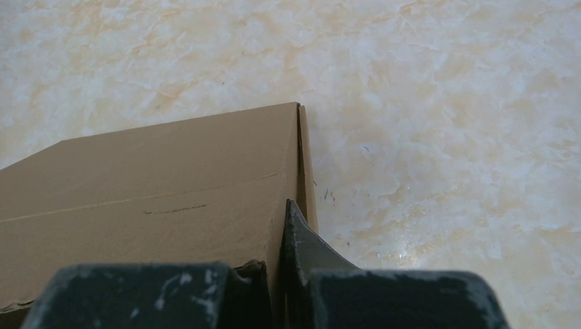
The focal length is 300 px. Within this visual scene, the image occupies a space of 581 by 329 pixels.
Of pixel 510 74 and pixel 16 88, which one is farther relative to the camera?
pixel 16 88

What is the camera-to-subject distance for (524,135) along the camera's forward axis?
0.29 meters

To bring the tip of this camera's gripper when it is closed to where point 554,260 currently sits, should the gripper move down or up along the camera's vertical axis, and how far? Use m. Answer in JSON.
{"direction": "down", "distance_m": 0.063}

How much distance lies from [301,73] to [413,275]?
1.110 ft

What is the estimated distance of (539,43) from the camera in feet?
1.04

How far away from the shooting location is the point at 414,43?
0.34 metres

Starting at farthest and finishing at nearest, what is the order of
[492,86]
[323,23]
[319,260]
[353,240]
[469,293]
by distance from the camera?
1. [323,23]
2. [492,86]
3. [353,240]
4. [319,260]
5. [469,293]

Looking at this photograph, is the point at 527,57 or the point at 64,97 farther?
the point at 64,97

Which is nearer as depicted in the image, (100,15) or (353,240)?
(353,240)

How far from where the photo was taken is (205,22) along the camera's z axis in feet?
1.28

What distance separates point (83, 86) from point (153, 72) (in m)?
0.10

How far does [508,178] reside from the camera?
0.937 feet

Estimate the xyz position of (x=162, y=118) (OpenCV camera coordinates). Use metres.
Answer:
(-0.156, -0.058, 0.359)

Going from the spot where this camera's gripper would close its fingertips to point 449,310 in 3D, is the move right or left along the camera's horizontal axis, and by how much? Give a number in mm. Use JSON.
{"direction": "right", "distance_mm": 21}

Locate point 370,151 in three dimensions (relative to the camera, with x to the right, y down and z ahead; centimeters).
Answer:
(8.4, -1.5, 31.2)

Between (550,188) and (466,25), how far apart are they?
0.646 ft

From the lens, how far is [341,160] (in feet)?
1.03

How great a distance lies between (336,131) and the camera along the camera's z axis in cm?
32.4

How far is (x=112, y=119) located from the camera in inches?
14.59

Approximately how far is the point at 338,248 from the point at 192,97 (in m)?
0.24

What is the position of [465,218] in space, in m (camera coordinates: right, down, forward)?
(0.168, 0.050, 0.282)

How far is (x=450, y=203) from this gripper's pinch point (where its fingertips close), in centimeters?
21.2

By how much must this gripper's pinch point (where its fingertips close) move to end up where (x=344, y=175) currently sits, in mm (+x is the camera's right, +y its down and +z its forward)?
(60, -11, 161)

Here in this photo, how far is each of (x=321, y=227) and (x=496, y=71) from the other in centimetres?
25.2

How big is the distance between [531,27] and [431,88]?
0.429 feet

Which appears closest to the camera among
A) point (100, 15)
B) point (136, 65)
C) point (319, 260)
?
point (319, 260)

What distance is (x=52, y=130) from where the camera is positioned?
379 mm
